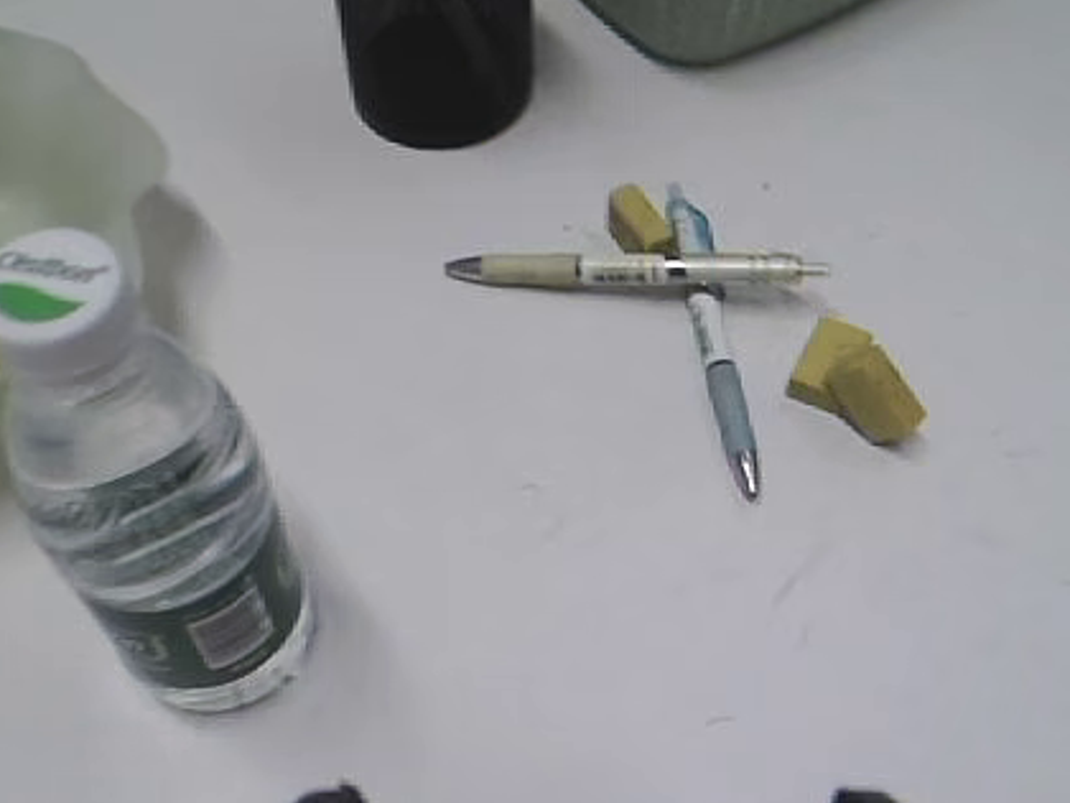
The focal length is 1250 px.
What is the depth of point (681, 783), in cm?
38.0
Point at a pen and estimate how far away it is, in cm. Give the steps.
Pixel: (571, 271)
Edges: (447, 273), (826, 267)
Span in pixels = √((826 − 447)² + (273 − 267)²) = 379 px
Real span ≈ 14.2 cm
Depth = focal length × real span / span in pixels = 1250 × 14.2 / 379 = 46.8 cm
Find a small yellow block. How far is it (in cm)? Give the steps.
Pixel: (844, 373)
Edges: (806, 351), (923, 417)
Span in pixels = √((923 − 806)² + (417 − 351)²) = 134 px
Real span ≈ 4.9 cm
Depth = focal length × real span / span in pixels = 1250 × 4.9 / 134 = 45.7 cm
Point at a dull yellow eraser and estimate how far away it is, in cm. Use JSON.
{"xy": [640, 225], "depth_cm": 47.0}
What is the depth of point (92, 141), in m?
0.468
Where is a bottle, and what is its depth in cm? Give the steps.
Pixel: (141, 480)
Edges: (31, 522), (241, 417)
Span in pixels = √((241 − 31)² + (522 − 417)²) = 235 px
Real span ≈ 5.5 cm
Depth = focal length × real span / span in pixels = 1250 × 5.5 / 235 = 29.3 cm
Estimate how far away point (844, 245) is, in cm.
48.8
